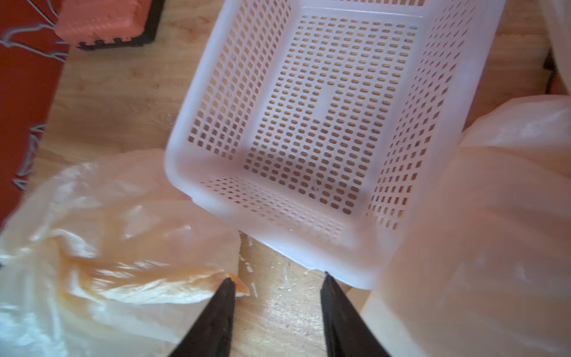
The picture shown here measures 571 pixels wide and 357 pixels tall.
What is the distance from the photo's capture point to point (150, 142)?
15.54 inches

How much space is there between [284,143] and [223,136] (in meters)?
0.089

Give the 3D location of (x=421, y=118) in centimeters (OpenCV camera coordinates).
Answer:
(13.8, -5.0, 19.4)

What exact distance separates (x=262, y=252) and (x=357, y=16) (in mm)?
356

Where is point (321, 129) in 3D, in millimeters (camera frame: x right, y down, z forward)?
(61, -60, 287)

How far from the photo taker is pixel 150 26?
1.411 feet

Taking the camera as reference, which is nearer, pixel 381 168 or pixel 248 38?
pixel 381 168

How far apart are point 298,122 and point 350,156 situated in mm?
89

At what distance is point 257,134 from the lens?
0.317 metres

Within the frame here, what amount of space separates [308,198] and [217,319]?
0.215 metres

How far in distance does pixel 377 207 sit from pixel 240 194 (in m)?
0.153

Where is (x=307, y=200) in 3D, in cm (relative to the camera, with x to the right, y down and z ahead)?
(3.9, 3.4, 27.5)

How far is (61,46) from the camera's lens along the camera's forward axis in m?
0.579

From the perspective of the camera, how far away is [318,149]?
283mm

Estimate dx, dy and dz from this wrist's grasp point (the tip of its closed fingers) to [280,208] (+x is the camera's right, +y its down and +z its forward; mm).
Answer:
(1, -13, 139)

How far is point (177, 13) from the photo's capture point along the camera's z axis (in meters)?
0.432

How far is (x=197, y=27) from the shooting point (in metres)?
0.406

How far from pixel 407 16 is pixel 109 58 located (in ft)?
2.053

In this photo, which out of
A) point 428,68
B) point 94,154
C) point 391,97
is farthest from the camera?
point 94,154

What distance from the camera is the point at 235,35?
25.6cm

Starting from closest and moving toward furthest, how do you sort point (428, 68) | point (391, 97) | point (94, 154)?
point (428, 68), point (391, 97), point (94, 154)

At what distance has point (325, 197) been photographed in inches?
10.58

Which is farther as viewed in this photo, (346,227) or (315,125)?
(315,125)

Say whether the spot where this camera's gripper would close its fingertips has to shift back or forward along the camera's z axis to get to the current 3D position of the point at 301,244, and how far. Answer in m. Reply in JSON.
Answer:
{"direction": "forward", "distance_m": 0.077}

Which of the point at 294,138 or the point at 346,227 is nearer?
the point at 346,227

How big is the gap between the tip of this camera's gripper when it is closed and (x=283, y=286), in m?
0.199

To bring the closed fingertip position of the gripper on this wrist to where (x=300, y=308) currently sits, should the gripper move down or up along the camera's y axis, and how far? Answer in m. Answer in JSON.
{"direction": "down", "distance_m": 0.113}
